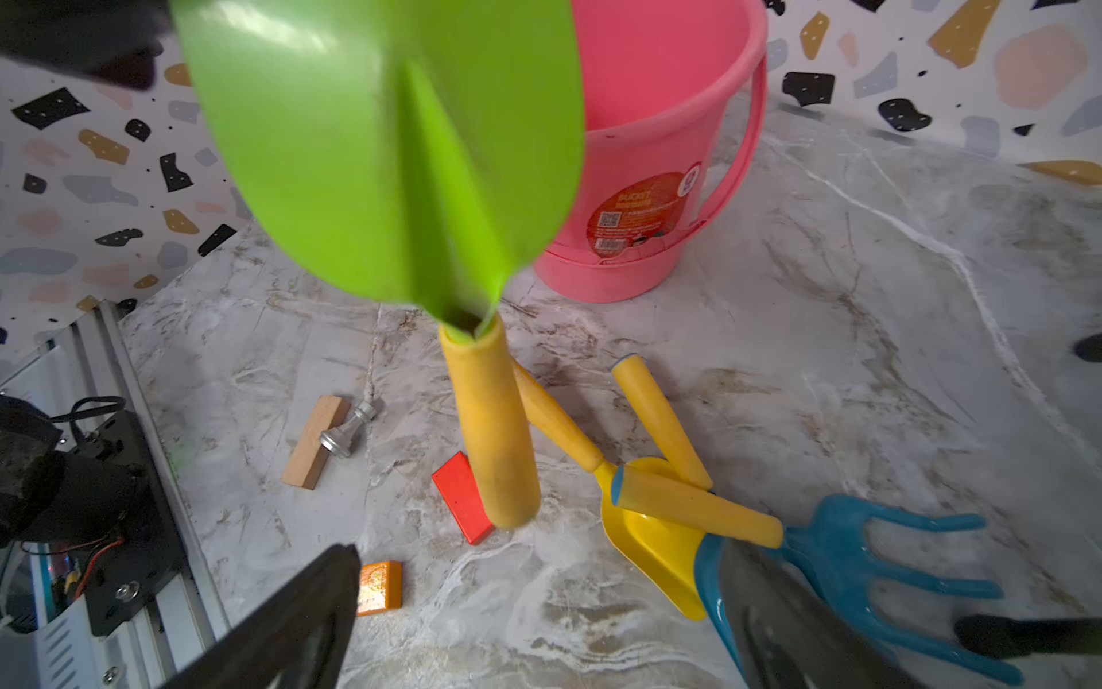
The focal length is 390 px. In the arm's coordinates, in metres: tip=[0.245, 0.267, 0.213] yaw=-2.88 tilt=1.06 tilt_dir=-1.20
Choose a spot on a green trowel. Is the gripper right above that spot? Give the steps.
Green trowel: at (396, 118)
Going straight down, the gripper lands at: (600, 597)
Gap right in the image ≈ -0.009 m
Gap up in the image ≈ 0.051 m
Image right, in the arm's axes = (cos(yaw), sin(yaw)) = (cos(-2.88), sin(-2.88)) = (-0.966, -0.259)
Image up, in the arm's axes = (-sin(yaw), cos(yaw)) = (0.259, -0.966)
Move = gap right × image right + gap up × image up = -0.009 × (-0.966, -0.259) + 0.051 × (0.259, -0.966) = (0.022, -0.047) m
New position = tip + move = (0.245, 0.267) + (0.022, -0.047) = (0.267, 0.220) m
Distance to move = √(0.022² + (-0.047)²) = 0.052 m
Lined up (within 0.02 m)? 0.052 ≥ 0.02, so no
